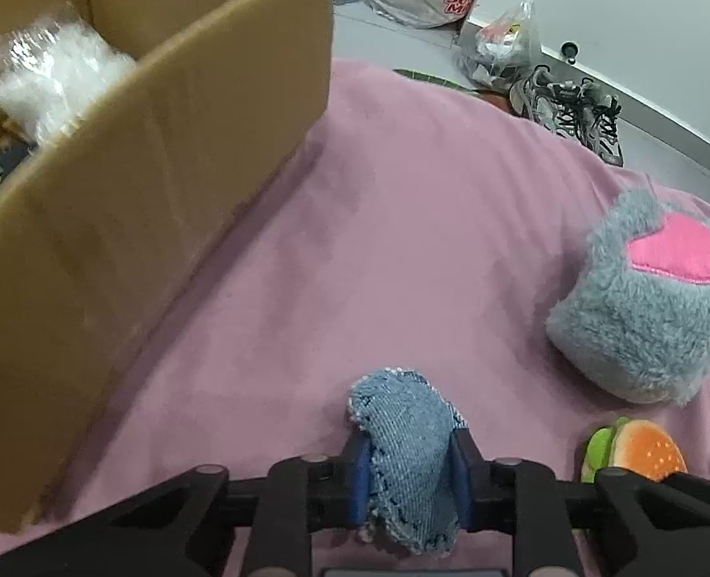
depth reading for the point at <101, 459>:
14cm
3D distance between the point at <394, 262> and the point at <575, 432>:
10cm
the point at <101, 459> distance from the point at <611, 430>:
18cm
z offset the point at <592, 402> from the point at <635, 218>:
3cm
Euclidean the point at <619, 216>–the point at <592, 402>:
8cm
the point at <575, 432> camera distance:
17cm
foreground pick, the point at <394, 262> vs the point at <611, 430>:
the point at <611, 430>
